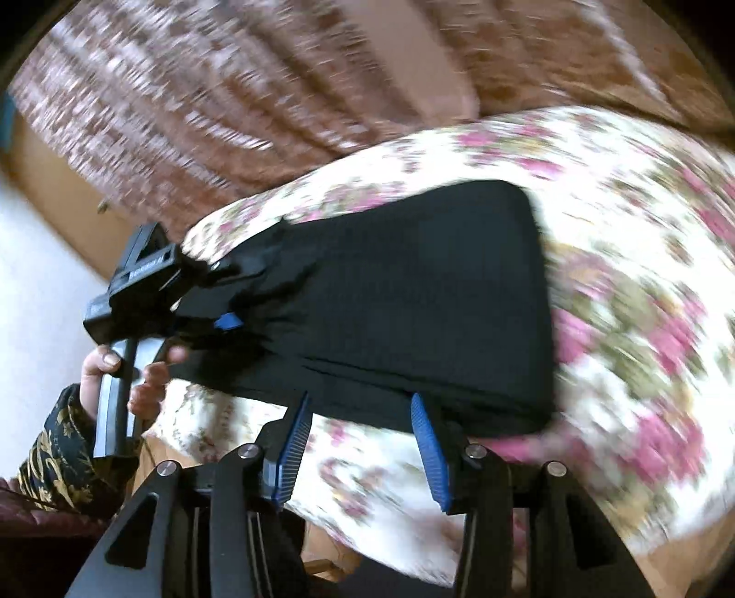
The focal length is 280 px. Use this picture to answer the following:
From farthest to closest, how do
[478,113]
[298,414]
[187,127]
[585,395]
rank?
[187,127], [478,113], [585,395], [298,414]

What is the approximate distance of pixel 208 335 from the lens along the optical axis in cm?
26.5

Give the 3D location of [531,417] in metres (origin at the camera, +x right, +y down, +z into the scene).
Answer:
(0.099, 0.056, 0.136)

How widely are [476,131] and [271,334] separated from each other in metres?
0.441

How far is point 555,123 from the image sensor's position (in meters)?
0.298

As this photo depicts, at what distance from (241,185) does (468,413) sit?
2.572ft

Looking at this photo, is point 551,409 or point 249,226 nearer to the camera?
point 551,409

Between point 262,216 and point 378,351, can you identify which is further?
point 262,216

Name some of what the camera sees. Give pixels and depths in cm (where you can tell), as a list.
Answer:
- pants (414, 299): 20.3 cm
- floral cover (643, 230)

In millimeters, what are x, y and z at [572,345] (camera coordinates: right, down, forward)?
(148, 17, 157)

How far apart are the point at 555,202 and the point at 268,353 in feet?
1.134

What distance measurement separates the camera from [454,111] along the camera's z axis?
39.6 cm

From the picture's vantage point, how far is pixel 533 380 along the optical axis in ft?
0.459

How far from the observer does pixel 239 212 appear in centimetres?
66.4

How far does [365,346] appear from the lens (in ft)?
0.685

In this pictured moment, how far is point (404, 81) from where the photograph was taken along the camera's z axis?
0.374 m

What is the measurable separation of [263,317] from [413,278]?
6.14 inches

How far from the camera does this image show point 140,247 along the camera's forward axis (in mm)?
190
